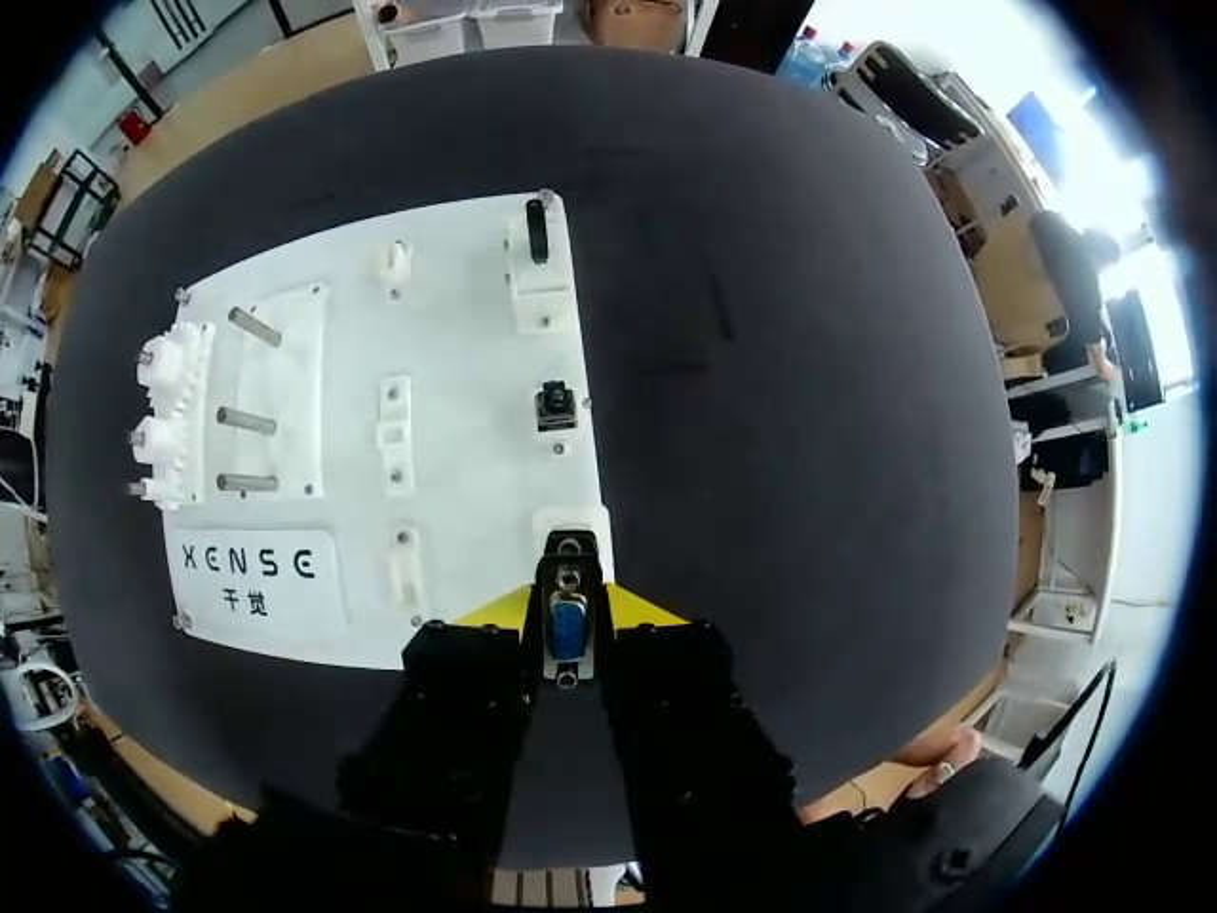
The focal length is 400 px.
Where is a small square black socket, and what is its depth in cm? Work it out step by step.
Pixel: (556, 404)
Edges: (553, 380), (557, 428)
Apparent span = sqrt((557 - 553)^2 + (428 - 380)^2) = 48 px
Actual span ≈ 2.0 cm
Depth = focal length * actual span / apparent span = 400 * 2.0 / 48 = 16.7 cm
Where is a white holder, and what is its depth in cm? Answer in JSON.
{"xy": [542, 305], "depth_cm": 18.0}
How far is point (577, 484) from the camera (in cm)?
18.5
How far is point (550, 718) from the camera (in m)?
0.18
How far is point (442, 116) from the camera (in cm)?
21.1
